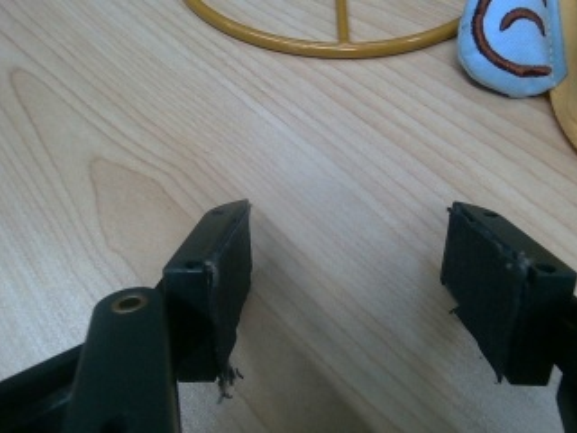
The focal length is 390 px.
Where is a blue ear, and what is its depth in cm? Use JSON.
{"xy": [514, 46], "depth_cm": 13.2}
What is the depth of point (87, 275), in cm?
10.9
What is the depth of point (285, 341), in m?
0.101
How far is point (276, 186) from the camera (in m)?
0.123
